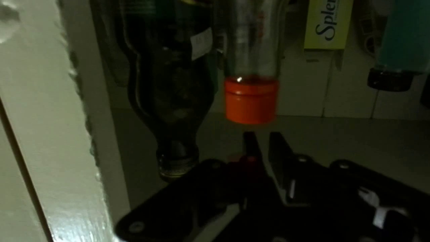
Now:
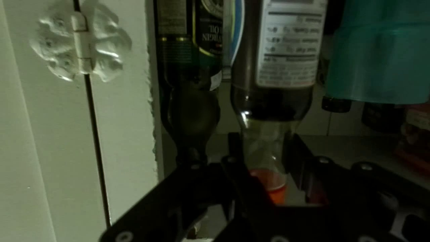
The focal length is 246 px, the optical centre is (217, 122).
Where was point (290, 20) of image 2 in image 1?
out of view
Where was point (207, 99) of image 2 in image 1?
[193, 72]
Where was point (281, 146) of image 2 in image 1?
moved
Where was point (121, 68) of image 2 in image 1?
[16, 18]
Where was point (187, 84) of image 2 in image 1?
[158, 48]
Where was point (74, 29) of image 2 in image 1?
out of view
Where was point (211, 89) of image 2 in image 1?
[194, 57]
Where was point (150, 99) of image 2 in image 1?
[73, 72]
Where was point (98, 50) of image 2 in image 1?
out of view
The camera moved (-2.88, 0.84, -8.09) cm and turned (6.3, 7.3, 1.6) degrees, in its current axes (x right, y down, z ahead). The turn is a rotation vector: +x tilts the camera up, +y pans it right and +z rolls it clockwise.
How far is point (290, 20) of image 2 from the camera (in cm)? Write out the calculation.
In image 1: out of view, so can't triangulate
Estimated depth ≈ 11.5 cm
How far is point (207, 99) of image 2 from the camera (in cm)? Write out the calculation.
In image 1: (193, 72)
Lens distortion: small
With the camera's turn undone = (193, 72) rotated by (-6.3, -7.3, -1.6) degrees = (160, 100)
Shift in x = 160 - 207 = -47 px
Pixels from centre = 160 - 217 = -57 px
Depth = (focal length * move right - pixels from centre * move ahead) / shift = (246 * (-2.88) - (-57) * (-8.09)) / (-47) = (-708.48 - 461.13) / (-47) = -1169.61 / (-47) = 24.9 cm
